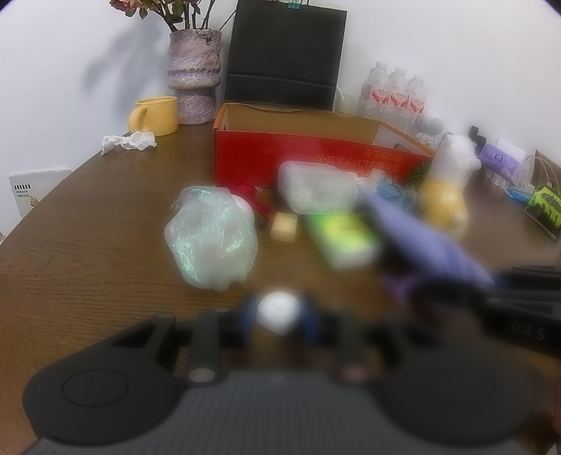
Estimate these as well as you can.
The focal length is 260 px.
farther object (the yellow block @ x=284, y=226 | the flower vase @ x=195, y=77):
the flower vase
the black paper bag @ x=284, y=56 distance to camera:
50 centimetres
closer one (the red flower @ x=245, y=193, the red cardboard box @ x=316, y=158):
the red flower
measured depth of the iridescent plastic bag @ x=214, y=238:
15 centimetres
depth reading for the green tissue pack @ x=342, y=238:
22 centimetres
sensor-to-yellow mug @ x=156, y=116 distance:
46 centimetres
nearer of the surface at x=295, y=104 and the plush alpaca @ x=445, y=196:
the plush alpaca @ x=445, y=196
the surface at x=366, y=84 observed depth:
62 centimetres
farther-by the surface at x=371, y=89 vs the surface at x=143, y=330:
52 centimetres
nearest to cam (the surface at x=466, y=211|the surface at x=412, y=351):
the surface at x=412, y=351
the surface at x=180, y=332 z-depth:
9 centimetres
